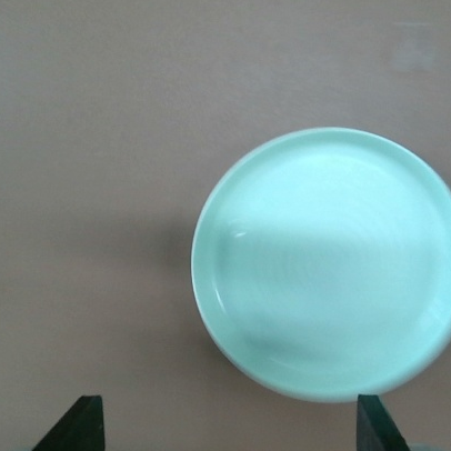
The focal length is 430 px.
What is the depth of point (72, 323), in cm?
32.2
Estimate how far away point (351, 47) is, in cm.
27.6
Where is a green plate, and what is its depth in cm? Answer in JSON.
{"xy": [334, 262], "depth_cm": 29.8}
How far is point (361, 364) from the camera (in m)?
0.307
